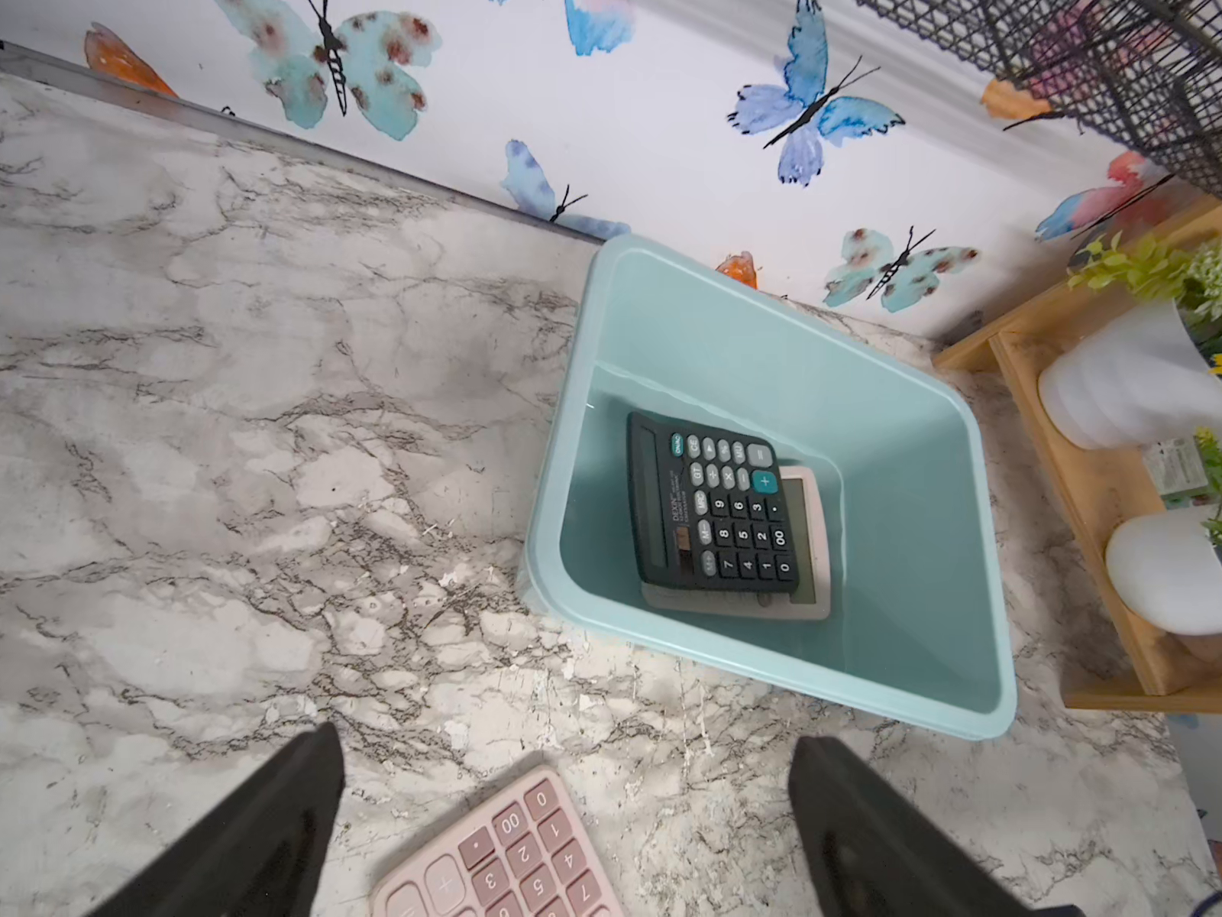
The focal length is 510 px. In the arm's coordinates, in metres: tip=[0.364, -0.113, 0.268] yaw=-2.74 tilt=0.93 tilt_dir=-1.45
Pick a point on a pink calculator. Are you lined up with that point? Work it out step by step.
Pink calculator: at (514, 861)
Where the gripper would land, going straight down: (420, 723)
Gap right in the image ≈ 0.058 m
Gap up in the image ≈ -0.067 m
Image right, in the arm's axes = (cos(yaw), sin(yaw)) = (cos(-2.74), sin(-2.74)) = (-0.920, -0.391)
Image up, in the arm's axes = (-sin(yaw), cos(yaw)) = (0.391, -0.920)
Move = gap right * image right + gap up * image up = 0.058 * (-0.920, -0.391) + (-0.067) * (0.391, -0.920) = (-0.080, 0.039) m
Target = tip + move = (0.364, -0.113) + (-0.080, 0.039) = (0.284, -0.074) m
Length of the move = sqrt((-0.080)^2 + 0.039^2) = 0.089 m
Lined up (within 0.02 m)? 0.089 >= 0.02, so no
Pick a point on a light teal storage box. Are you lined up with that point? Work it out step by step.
Light teal storage box: at (687, 345)
Where the gripper would land, going straight down: (420, 723)
Gap right in the image ≈ 0.144 m
Gap up in the image ≈ 0.219 m
Image right, in the arm's axes = (cos(yaw), sin(yaw)) = (cos(-2.74), sin(-2.74)) = (-0.920, -0.391)
Image up, in the arm's axes = (-sin(yaw), cos(yaw)) = (0.391, -0.920)
Move = gap right * image right + gap up * image up = 0.144 * (-0.920, -0.391) + 0.219 * (0.391, -0.920) = (-0.047, -0.258) m
Target = tip + move = (0.364, -0.113) + (-0.047, -0.258) = (0.317, -0.371) m
Length of the move = sqrt((-0.047)^2 + (-0.258)^2) = 0.262 m
Lined up (within 0.02 m)? 0.262 >= 0.02, so no
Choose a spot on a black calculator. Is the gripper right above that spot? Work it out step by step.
Black calculator: at (707, 507)
Where the gripper would land, going straight down: (420, 723)
Gap right in the image ≈ 0.183 m
Gap up in the image ≈ 0.131 m
Image right, in the arm's axes = (cos(yaw), sin(yaw)) = (cos(-2.74), sin(-2.74)) = (-0.920, -0.391)
Image up, in the arm's axes = (-sin(yaw), cos(yaw)) = (0.391, -0.920)
Move = gap right * image right + gap up * image up = 0.183 * (-0.920, -0.391) + 0.131 * (0.391, -0.920) = (-0.117, -0.192) m
Target = tip + move = (0.364, -0.113) + (-0.117, -0.192) = (0.247, -0.305) m
Length of the move = sqrt((-0.117)^2 + (-0.192)^2) = 0.225 m
Lined up (within 0.02 m)? 0.225 >= 0.02, so no
